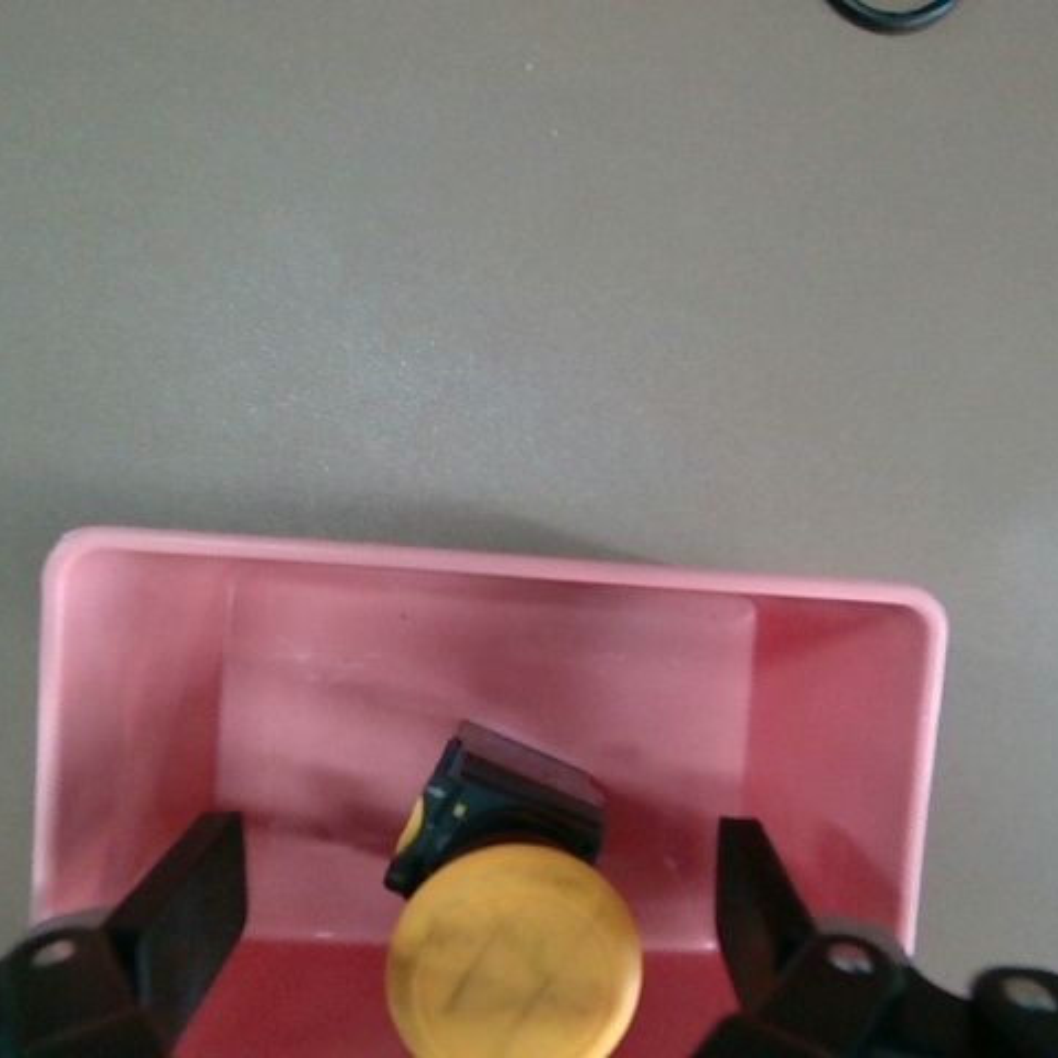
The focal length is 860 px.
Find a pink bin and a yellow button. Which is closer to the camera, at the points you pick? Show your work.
Pink bin: at (287, 682), depth ≈ 20.0 cm
Yellow button: at (519, 948), depth ≈ 12.6 cm
Comparison: 12.6 < 20.0
Closer to the camera: yellow button
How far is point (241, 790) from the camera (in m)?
0.20
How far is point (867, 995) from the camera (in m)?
0.10
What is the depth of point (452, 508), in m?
0.20
